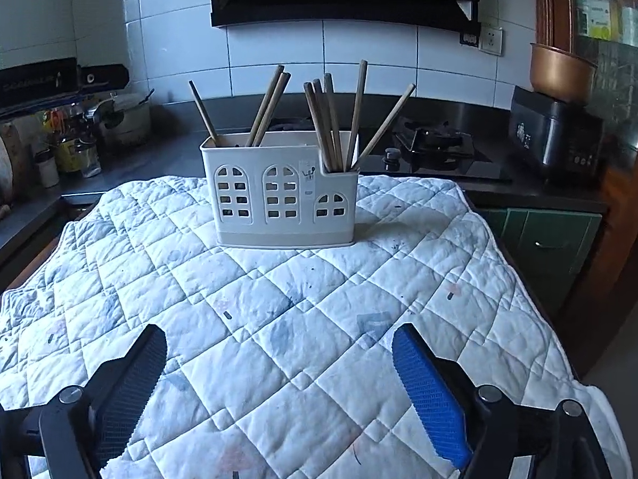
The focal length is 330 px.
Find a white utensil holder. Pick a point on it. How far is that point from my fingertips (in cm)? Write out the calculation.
Where the fingertips would meet: pixel (279, 331), depth ≈ 12.9 cm
White utensil holder: pixel (273, 194), depth ≈ 40.4 cm
Forward = object depth - fingertip depth = 40.4 - 12.9 = 27.5 cm
Right of the fingertips ≈ -0.5 cm
Down from the fingertips ≈ -9.4 cm
Straight-line distance = sqrt(forward^2 + right^2 + down^2) = sqrt(27.5^2 + (-0.5)^2 + (-9.4)^2) = 29.1 cm
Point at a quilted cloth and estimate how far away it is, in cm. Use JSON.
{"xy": [279, 447], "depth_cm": 21.8}
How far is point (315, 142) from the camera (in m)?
0.42
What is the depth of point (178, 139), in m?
1.06
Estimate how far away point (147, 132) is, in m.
1.05
